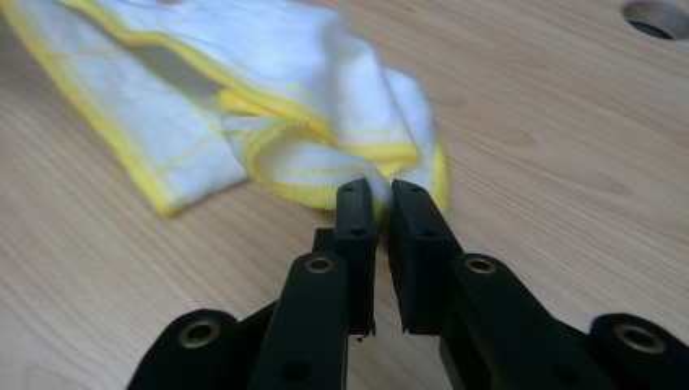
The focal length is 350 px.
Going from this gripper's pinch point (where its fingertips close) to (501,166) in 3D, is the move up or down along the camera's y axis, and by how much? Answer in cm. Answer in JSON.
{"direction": "up", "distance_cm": 2.1}

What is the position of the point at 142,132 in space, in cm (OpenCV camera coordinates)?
(-10.2, -3.1, 17.7)

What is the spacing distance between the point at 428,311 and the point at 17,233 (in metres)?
0.183

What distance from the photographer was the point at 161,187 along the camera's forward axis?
0.163 meters

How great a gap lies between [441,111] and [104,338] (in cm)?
19.0

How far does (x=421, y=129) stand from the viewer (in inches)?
6.89

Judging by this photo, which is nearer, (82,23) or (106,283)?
(106,283)

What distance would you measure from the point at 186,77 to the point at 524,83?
0.196 meters

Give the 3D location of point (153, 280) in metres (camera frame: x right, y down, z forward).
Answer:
(-0.080, 0.036, 0.147)

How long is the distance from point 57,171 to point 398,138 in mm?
168

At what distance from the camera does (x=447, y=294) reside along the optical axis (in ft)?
0.250

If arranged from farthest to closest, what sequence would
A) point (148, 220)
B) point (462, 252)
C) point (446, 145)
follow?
point (446, 145)
point (148, 220)
point (462, 252)

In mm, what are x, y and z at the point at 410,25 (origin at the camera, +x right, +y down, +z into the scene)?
(45, -116, 241)

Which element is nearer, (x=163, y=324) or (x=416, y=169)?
(x=163, y=324)

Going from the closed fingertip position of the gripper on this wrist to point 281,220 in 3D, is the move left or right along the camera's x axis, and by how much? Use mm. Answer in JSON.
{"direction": "left", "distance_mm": 37}

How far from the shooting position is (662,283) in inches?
5.88

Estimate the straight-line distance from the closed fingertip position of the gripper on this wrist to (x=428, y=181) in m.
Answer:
0.062

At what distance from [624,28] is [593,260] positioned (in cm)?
19.0

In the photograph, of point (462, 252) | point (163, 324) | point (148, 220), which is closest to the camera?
point (462, 252)

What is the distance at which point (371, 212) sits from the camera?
0.088 metres

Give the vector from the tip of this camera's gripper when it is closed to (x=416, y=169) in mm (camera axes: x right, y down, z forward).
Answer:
(25, -18, 52)

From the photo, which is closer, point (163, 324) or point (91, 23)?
point (163, 324)

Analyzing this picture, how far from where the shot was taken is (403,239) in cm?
8.4

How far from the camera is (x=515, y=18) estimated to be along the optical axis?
0.248 meters

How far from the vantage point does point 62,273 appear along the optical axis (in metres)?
0.148

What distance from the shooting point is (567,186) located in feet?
0.572

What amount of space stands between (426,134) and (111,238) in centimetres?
15.4
